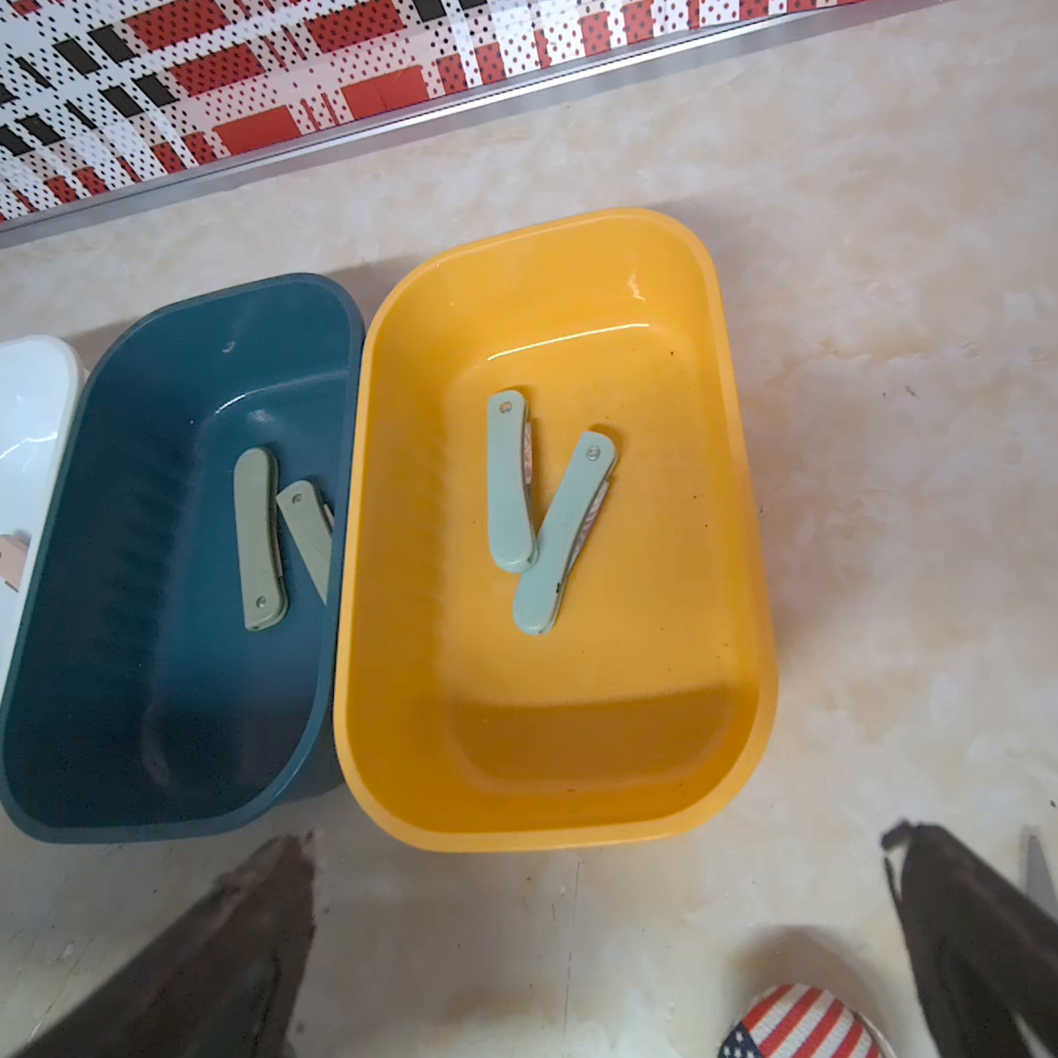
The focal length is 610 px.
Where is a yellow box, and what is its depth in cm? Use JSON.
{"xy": [589, 734], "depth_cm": 27.2}
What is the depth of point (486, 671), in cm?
29.3
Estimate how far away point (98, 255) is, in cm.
47.1
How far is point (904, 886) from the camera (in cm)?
9.1
